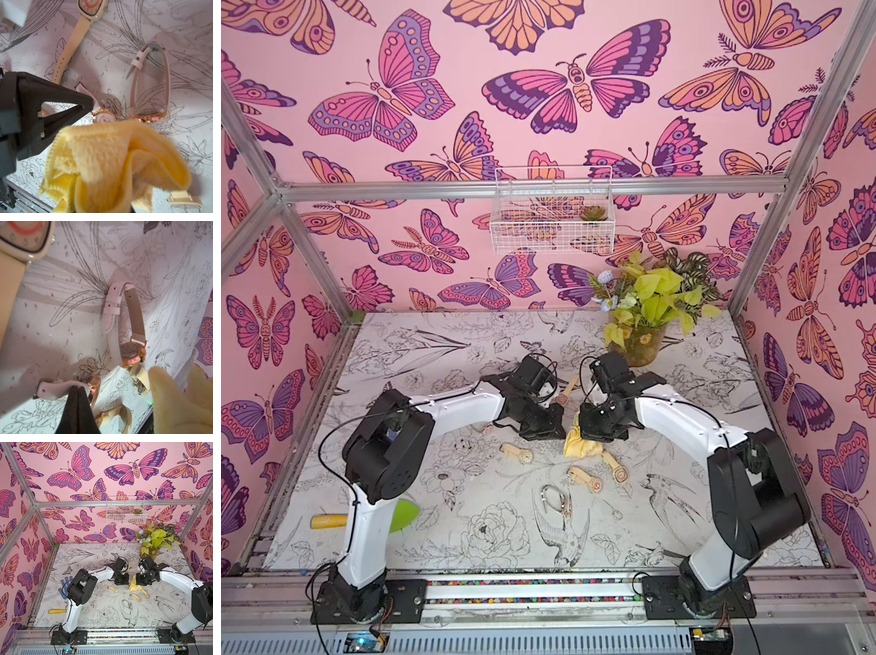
Q1. How much distance separates the camera from the pale pink strap located at x=53, y=390?
A1. about 81 millimetres

Q2. the depth at the spot at x=131, y=252?
A2. about 121 millimetres

Q3. What's the distance between the spot at x=193, y=328 and the pale pink strap located at x=53, y=390?
A3. about 461 millimetres

Q4. Which is farther out, the spot at x=145, y=252 or the spot at x=27, y=392?
A4. the spot at x=145, y=252

